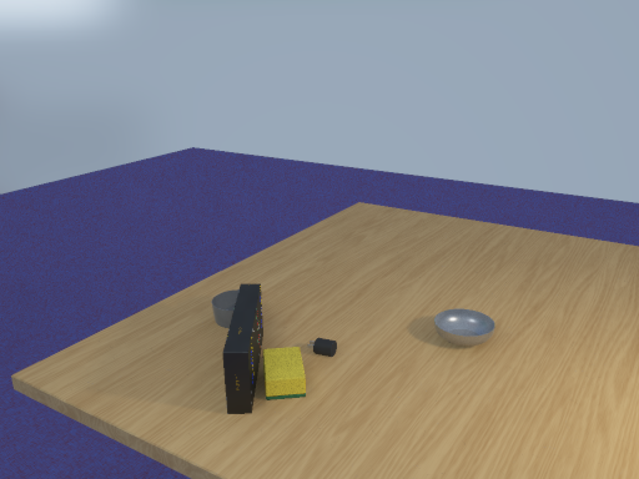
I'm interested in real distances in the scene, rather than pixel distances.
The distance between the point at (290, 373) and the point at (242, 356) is 10 centimetres.
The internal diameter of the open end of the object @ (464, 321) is 10 centimetres.
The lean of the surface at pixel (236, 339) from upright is 90°.
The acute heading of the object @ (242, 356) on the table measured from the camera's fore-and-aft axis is 1°.
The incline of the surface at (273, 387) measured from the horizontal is 89°.
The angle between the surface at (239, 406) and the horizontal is 90°.
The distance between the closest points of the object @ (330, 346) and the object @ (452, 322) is 18 centimetres.
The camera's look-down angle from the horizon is 20°.
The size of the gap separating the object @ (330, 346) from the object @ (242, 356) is 8 centimetres.
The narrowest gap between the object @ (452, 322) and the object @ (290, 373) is 25 centimetres.
